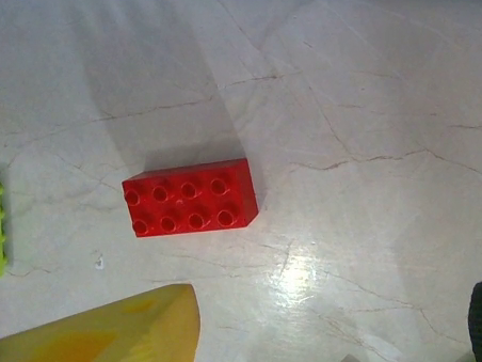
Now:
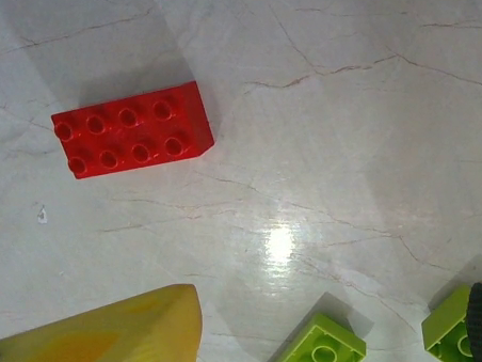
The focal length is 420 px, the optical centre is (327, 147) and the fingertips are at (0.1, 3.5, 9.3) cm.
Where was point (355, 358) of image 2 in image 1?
out of view
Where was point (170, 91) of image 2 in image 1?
[224, 165]
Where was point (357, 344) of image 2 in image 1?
out of view
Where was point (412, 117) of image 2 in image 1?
[436, 204]
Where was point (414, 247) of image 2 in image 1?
[433, 319]
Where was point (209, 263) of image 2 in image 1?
[243, 318]
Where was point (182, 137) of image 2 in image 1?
[233, 210]
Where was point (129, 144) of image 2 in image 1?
[187, 213]
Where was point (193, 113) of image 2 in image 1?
[243, 187]
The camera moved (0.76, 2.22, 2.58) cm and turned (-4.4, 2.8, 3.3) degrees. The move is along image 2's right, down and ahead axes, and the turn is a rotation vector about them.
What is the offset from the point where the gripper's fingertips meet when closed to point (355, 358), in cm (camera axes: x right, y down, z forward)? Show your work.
In image 1: out of view, so can't triangulate
Depth ≈ 21.4 cm
Right of the camera = (x − centre x) × depth ÷ focal length = (355 − 327) × 21.4 ÷ 420 = 1.4 cm
Down from the camera = (y − centre y) × depth ÷ focal length = (358 − 147) × 21.4 ÷ 420 = 10.8 cm
From the fingertips = (right, down, depth) − fingertips = (1.4, 10.8, 21.4) − (0.1, 3.5, 9.3) = (1.3, 7.3, 12.1) cm
Between the fingers? no
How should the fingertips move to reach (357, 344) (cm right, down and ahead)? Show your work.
In image 1: out of view, so can't triangulate
Depth ≈ 21.3 cm
Right of the camera = (x − centre x) × depth ÷ focal length = (357 − 327) × 21.3 ÷ 420 = 1.5 cm
Down from the camera = (y − centre y) × depth ÷ focal length = (344 − 147) × 21.3 ÷ 420 = 10.0 cm
From the fingertips = (right, down, depth) − fingertips = (1.5, 10.0, 21.3) − (0.1, 3.5, 9.3) = (1.4, 6.5, 12.0) cm
Between the fingers? no
